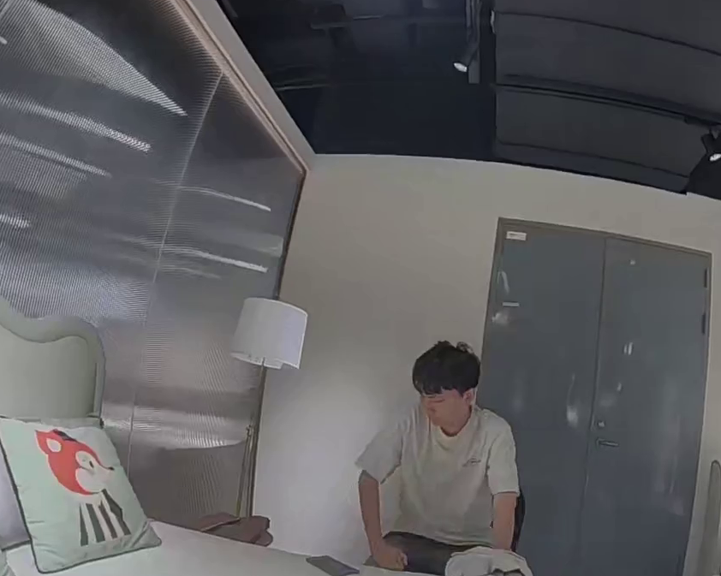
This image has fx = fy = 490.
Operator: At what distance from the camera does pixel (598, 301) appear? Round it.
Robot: 9 ft
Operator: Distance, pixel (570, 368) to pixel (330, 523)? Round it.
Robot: 6 ft
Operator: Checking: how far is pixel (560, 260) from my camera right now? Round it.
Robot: 10 ft
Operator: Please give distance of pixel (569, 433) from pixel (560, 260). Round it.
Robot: 4 ft
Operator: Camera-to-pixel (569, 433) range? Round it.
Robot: 8 ft
